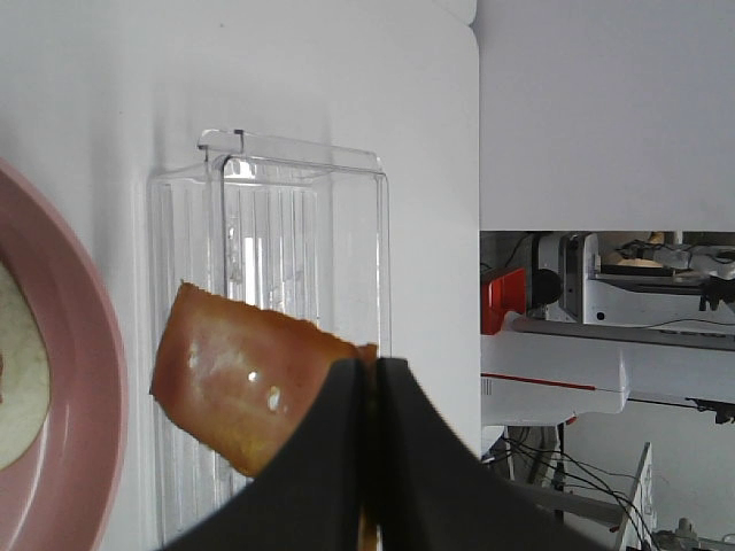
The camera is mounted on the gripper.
> Depth to the surface at (193, 254), please. Give it in metres.
0.276m
> Depth to the surface at (717, 361), please. Give it in metres.
1.483m
> Depth to the surface at (575, 331), please. Give it in metres.
1.751m
> Depth to the surface at (67, 178), please. Give it in metres.
0.223m
> Depth to the surface at (144, 83), please. Give it in metres.
0.252m
> Depth to the surface at (323, 88), please. Give it in metres.
0.363m
> In this picture, how far from the camera is the surface at (109, 33)? Give it in metres.
0.237m
